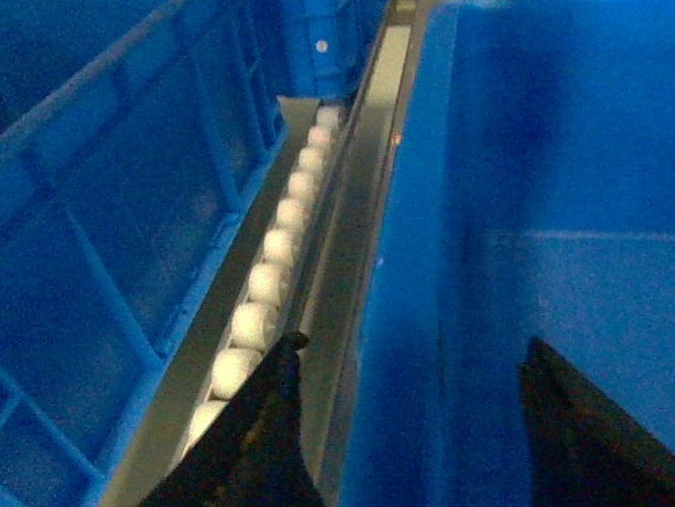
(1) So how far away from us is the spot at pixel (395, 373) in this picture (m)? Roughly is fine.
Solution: Its depth is about 0.11 m.
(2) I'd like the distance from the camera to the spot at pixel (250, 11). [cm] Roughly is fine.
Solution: It's about 43 cm away.
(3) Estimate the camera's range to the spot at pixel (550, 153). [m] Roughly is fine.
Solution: Looks like 0.31 m.
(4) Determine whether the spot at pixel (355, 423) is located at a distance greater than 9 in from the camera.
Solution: No
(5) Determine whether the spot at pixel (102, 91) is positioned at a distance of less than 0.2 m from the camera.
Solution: No
